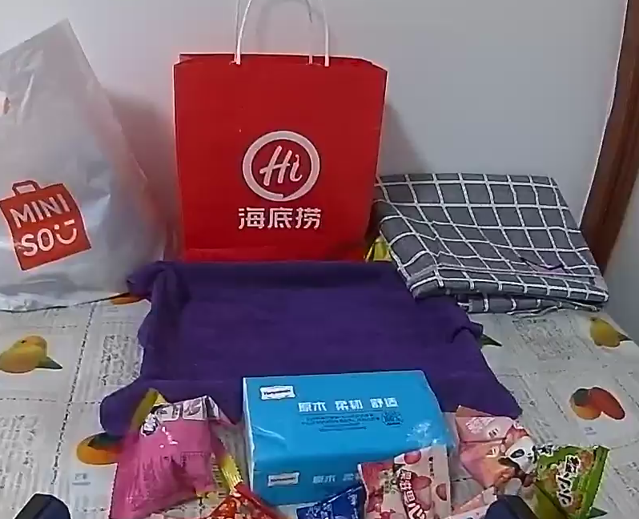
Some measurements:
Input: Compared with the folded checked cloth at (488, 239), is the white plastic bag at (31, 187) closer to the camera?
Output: yes
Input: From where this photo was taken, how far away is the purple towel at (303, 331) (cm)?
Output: 52.5 cm, roughly.
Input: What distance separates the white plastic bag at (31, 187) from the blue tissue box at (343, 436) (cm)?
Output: I'd say 39.1 cm.
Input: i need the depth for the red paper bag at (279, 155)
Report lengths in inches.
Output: The camera is 20.9 in from the red paper bag at (279, 155).
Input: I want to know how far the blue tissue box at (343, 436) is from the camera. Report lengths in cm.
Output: Somewhere near 33.5 cm.
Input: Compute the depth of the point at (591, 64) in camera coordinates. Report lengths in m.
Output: I'd estimate 0.672 m.
